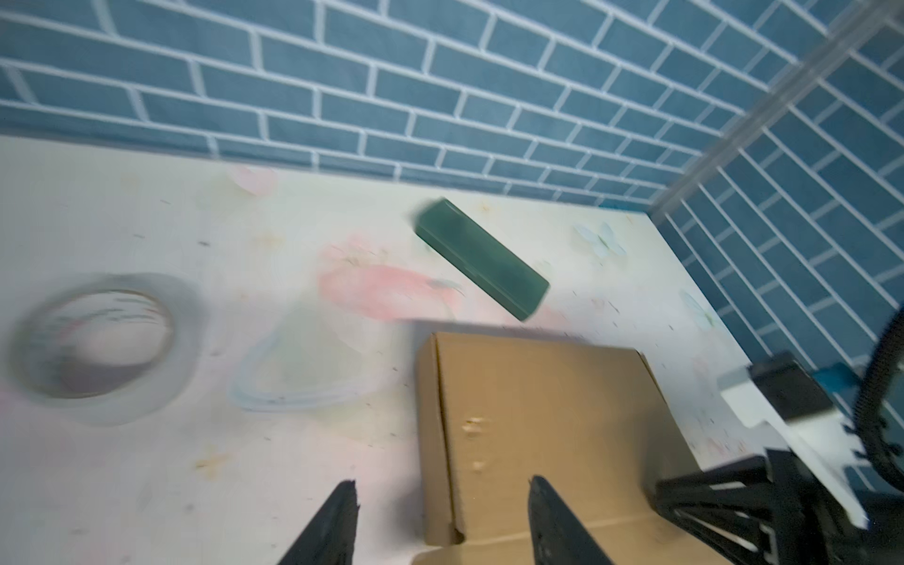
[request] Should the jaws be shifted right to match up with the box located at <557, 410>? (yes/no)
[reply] yes
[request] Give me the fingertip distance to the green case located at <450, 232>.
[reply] 37.4 centimeters away.
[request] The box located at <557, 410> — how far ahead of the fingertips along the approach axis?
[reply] 16.5 centimeters from the fingertips.
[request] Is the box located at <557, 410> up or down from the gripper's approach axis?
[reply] You'd move down.
